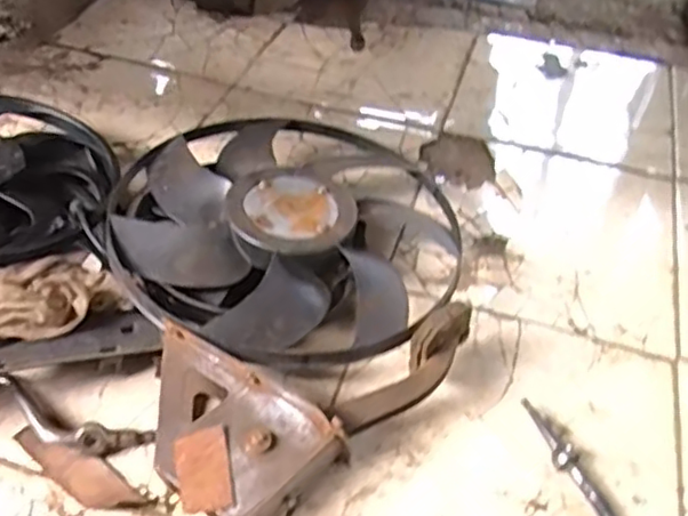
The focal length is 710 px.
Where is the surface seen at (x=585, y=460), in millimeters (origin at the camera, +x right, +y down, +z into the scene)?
(270, 226, 796)

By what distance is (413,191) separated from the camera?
1.109 metres

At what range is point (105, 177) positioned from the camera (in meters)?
1.033

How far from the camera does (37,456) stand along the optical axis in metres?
0.761

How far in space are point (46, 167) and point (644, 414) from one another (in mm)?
831

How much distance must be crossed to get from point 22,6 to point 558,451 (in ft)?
4.151

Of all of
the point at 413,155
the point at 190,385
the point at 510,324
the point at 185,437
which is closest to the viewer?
the point at 185,437

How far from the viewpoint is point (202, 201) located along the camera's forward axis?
93.8 cm

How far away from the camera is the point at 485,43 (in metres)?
1.389

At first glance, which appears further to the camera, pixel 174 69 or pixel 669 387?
pixel 174 69

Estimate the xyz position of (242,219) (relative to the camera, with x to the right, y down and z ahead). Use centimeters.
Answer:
(-12.7, -4.8, 89.7)

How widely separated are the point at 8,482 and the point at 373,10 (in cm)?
110.4

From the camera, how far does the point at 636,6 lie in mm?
1491

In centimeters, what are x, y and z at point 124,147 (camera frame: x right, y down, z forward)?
(-34.8, -17.5, 113.0)

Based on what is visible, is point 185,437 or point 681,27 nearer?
point 185,437

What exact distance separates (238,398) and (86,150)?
499 millimetres

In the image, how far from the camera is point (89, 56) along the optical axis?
131.1 cm

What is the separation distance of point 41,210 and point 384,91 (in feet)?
2.075

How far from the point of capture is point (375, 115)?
49.04 inches

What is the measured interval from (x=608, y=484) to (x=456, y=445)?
0.168 metres

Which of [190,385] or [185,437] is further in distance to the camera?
[190,385]

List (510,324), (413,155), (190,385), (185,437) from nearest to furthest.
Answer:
(185,437)
(190,385)
(510,324)
(413,155)

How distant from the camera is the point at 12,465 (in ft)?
2.481
